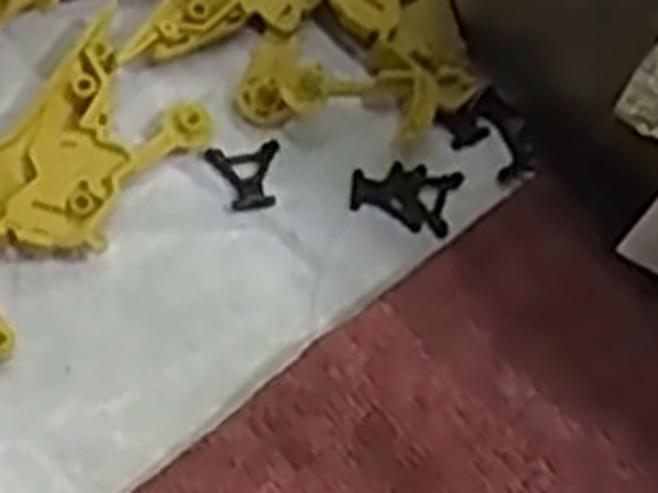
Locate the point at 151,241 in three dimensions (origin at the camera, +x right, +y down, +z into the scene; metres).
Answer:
(-0.048, -0.001, 0.383)

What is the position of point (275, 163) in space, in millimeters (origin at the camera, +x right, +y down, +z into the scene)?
(-15, -23, 398)

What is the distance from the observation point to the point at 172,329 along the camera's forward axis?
0.373 metres

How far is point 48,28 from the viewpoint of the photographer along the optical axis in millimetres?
406

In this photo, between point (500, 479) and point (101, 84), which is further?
point (101, 84)

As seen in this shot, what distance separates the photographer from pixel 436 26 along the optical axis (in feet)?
1.372

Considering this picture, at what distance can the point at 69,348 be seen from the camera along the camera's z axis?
0.367m

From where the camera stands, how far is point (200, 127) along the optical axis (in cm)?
39.6

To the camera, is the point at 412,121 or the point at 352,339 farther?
the point at 412,121

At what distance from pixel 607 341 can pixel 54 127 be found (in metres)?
0.159

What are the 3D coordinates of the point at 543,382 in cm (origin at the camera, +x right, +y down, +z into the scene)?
(5.5, 3.5, 37.2)

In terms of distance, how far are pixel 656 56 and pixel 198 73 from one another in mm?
135

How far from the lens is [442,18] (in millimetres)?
420

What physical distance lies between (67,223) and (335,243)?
7.3 cm

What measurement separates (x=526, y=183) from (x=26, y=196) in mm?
137

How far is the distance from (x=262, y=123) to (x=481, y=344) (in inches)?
3.50

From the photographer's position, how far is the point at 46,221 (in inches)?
14.72

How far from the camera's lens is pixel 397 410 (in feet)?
1.171

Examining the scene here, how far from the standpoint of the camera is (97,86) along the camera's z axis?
39.0 centimetres

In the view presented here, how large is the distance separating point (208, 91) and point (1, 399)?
0.359 ft

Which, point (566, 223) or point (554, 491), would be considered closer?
point (554, 491)
